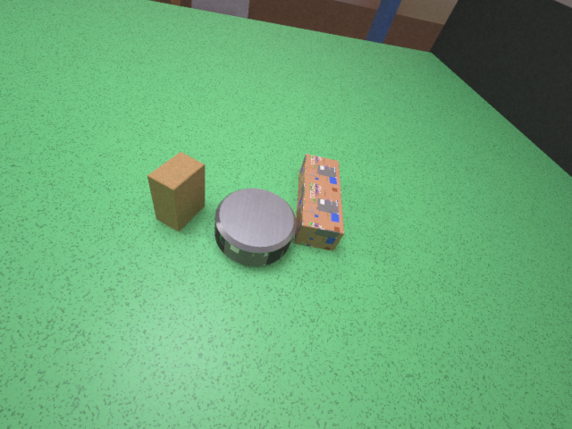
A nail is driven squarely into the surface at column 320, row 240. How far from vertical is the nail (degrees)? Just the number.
90
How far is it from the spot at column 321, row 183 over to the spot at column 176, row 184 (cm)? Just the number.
17
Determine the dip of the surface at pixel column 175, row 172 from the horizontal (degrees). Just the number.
0
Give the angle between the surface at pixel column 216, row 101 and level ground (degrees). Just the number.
0
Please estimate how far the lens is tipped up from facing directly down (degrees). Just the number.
41
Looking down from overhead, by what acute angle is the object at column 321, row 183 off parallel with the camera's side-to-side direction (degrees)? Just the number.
86
